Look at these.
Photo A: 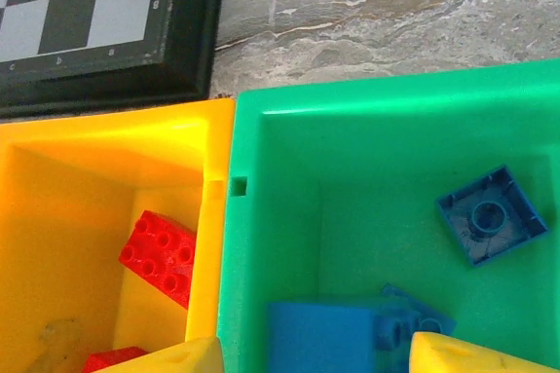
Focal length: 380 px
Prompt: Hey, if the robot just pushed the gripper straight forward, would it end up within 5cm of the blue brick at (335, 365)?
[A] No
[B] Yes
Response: B

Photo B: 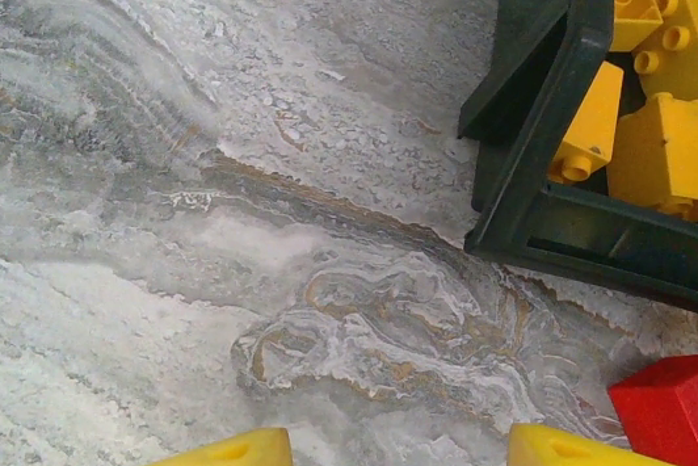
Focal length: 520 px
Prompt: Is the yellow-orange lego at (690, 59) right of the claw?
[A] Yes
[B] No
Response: A

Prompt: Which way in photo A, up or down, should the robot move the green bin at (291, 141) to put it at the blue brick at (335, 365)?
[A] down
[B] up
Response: A

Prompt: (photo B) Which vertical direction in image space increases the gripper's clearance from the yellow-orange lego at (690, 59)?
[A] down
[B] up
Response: A

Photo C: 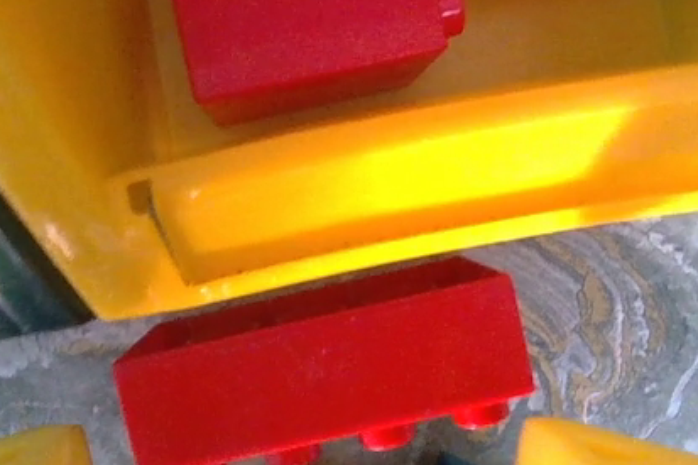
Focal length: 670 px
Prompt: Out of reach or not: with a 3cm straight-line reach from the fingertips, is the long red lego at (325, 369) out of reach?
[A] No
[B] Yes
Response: A

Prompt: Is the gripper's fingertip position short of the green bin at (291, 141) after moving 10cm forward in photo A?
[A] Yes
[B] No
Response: B

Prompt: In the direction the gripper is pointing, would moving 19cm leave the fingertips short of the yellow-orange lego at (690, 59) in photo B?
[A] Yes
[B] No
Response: B

